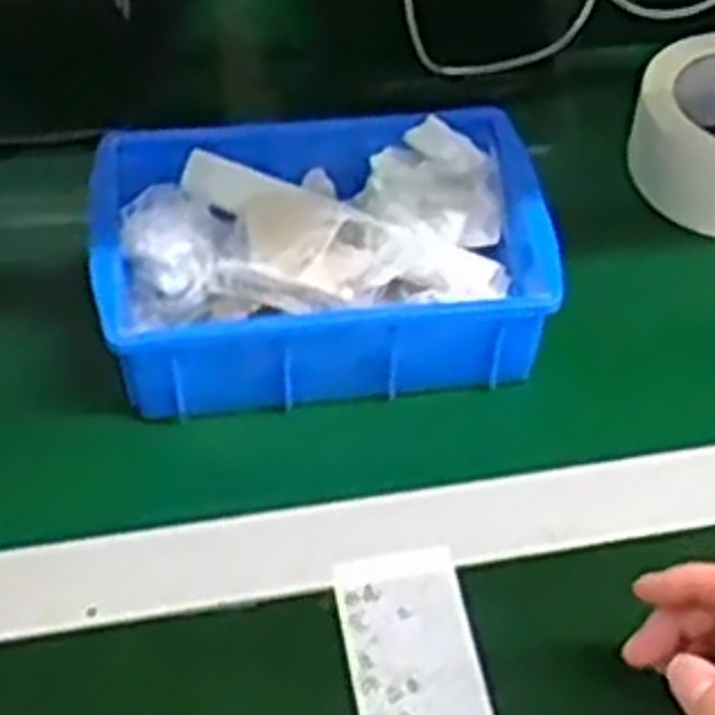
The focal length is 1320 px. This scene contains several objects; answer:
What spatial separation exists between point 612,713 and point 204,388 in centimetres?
22.3

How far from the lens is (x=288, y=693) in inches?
20.37

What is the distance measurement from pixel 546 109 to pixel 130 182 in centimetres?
32.3

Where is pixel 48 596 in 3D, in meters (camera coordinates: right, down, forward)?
(-0.124, 0.096, 0.545)

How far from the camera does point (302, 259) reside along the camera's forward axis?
59.5 cm

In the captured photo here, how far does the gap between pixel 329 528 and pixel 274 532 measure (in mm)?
23

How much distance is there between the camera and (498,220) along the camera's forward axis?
616 mm

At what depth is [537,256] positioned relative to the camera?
599mm

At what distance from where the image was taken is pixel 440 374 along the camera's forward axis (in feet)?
1.973

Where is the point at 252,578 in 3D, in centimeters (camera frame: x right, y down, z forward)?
(-4.3, 9.2, 55.3)

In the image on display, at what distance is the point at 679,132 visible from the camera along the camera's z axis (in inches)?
26.29

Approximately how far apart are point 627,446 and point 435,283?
183 millimetres

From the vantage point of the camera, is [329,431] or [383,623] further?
[329,431]

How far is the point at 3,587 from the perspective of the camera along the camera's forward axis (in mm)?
549

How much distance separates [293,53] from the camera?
31.72 inches

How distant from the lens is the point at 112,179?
0.613 m

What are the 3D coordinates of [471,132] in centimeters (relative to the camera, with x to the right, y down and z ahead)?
(5.6, -11.0, 64.2)

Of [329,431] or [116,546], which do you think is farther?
[329,431]

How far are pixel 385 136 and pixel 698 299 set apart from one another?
209 millimetres

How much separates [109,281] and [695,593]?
0.921 ft
